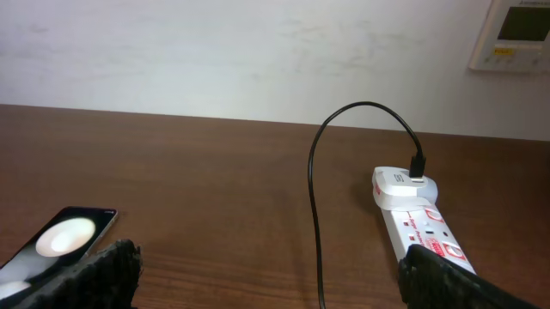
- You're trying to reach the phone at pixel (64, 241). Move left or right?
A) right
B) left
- B) left
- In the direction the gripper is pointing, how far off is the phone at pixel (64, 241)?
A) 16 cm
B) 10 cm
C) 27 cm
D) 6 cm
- A) 16 cm
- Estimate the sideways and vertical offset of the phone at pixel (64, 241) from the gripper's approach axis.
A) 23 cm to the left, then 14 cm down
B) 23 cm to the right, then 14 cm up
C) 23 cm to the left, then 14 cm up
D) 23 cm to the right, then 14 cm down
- A) 23 cm to the left, then 14 cm down
